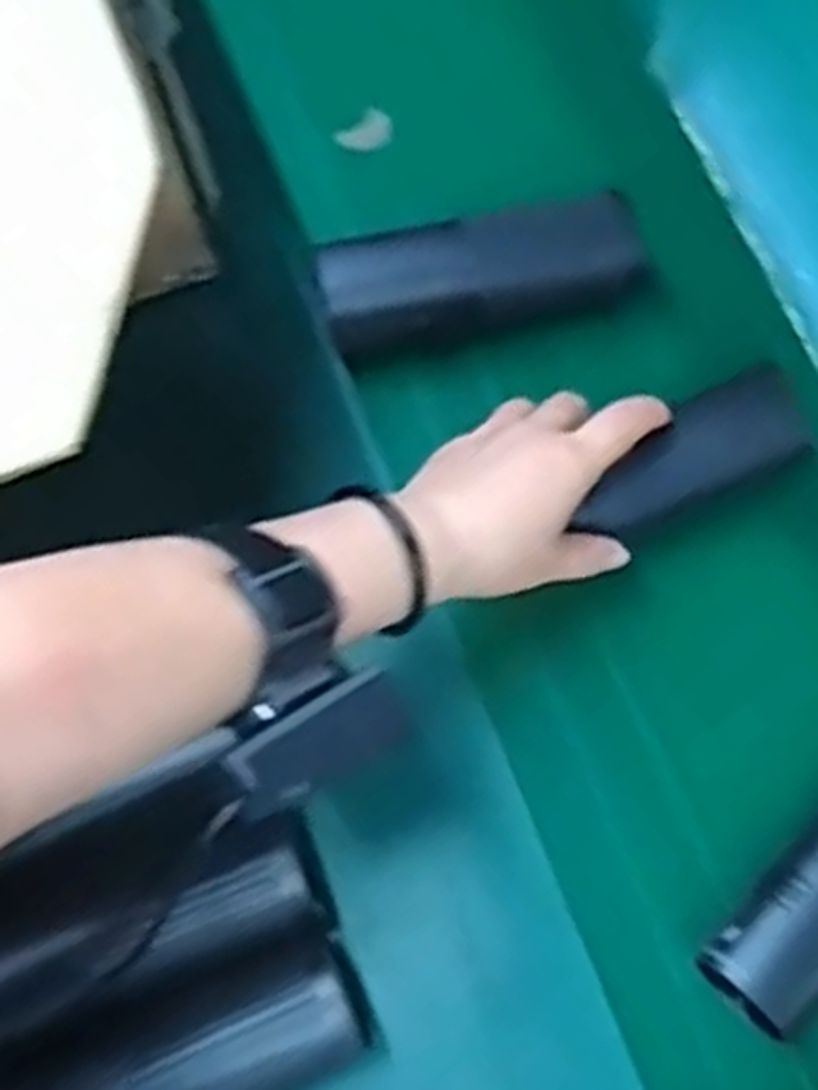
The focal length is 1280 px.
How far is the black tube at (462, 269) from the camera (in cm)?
65.5
